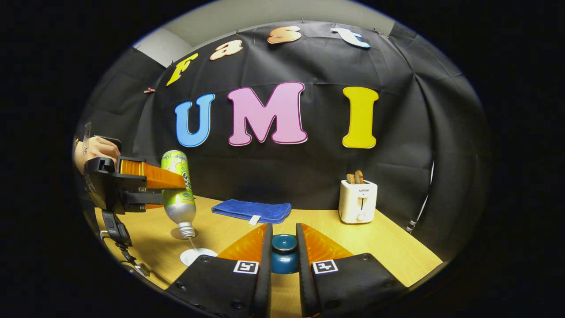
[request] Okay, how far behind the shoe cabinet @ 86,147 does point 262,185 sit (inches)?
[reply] I can't tell, because I don't see any shoe cabinet.
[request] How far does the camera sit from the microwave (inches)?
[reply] This image doesn't seem to have a microwave in it.
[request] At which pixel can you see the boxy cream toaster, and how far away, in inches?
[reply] 357,200, 17.2 inches
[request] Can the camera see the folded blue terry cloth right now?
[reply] Yes.
